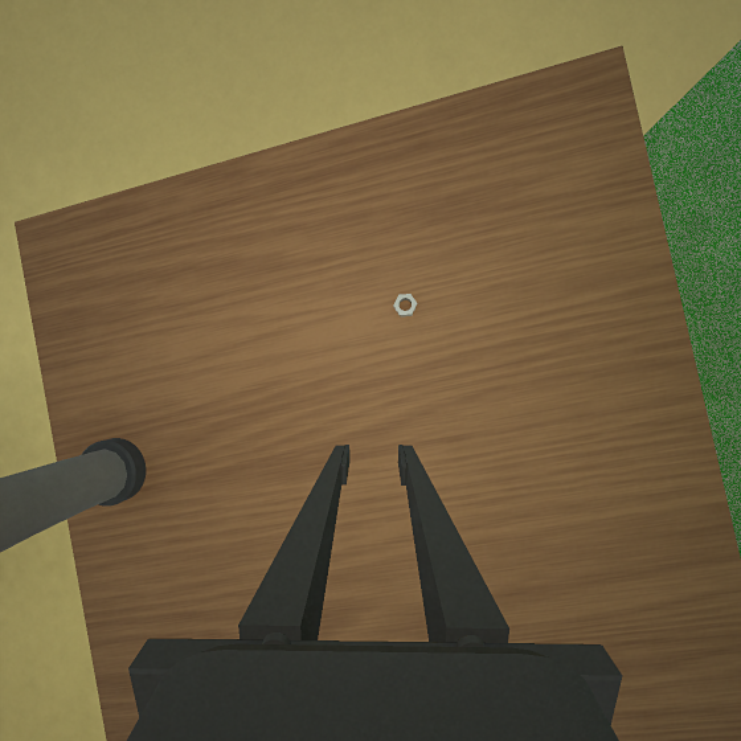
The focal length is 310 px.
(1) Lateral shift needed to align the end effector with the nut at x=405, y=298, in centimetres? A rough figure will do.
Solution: right 4 cm
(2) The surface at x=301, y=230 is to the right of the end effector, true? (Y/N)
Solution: N
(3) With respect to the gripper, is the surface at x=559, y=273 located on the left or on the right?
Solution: right
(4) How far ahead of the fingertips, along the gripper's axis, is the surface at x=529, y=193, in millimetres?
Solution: 290 mm
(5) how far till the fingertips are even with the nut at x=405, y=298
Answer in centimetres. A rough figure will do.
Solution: 26 cm
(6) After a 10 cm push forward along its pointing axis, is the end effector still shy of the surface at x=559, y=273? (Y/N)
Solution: Y
